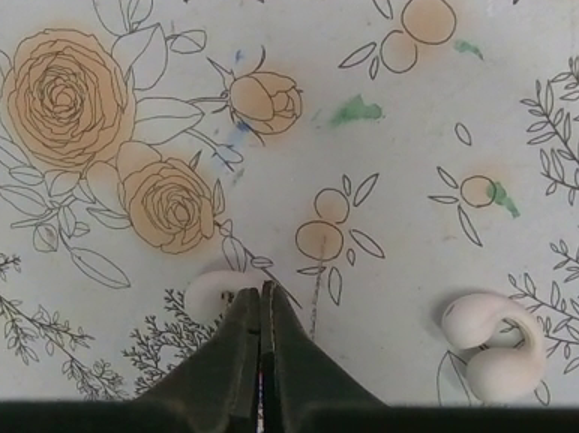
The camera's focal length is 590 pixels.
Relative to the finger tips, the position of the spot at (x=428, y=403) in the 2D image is lower.
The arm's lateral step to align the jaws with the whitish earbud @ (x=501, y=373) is 5.9 centimeters to the right.
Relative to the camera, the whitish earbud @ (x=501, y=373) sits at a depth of 14.4 centimeters.
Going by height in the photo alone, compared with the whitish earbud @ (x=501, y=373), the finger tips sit higher.
